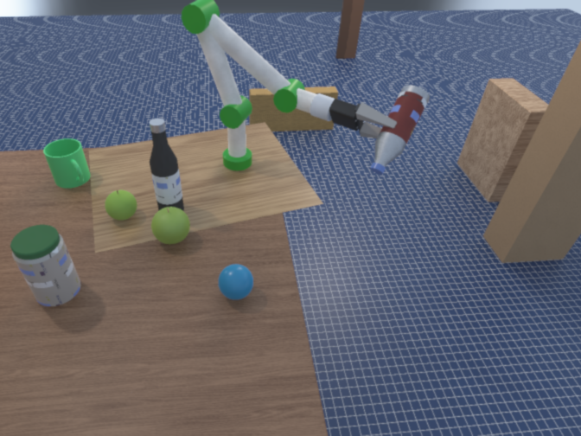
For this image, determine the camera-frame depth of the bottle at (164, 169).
34.2in.
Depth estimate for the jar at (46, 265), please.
26.8in.
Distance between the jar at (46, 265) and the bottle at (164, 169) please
11.8in.
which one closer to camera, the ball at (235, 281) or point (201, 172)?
The ball at (235, 281).
